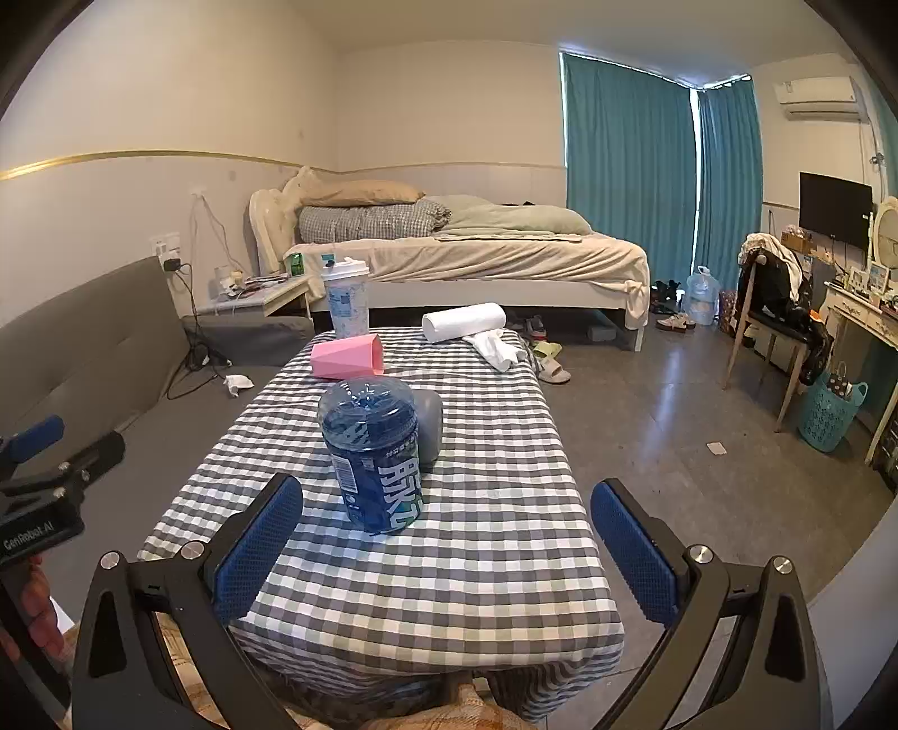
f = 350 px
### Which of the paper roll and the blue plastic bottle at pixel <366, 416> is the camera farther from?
paper roll

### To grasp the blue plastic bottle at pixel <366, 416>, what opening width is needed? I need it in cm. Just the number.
5.9

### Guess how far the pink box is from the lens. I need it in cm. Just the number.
45.4

